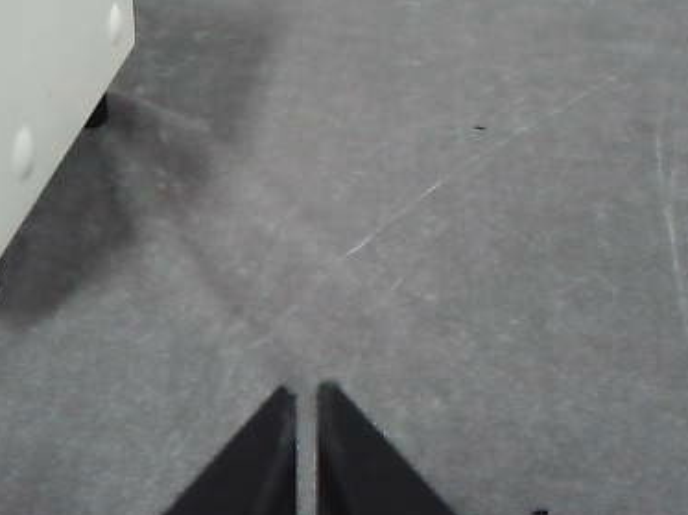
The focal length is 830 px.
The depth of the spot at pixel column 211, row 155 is 39.8 cm.
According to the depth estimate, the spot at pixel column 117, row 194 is 36.4 cm from the camera.
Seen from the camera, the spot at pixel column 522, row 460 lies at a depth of 26.8 cm.
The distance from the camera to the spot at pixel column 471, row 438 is 27.3 cm.
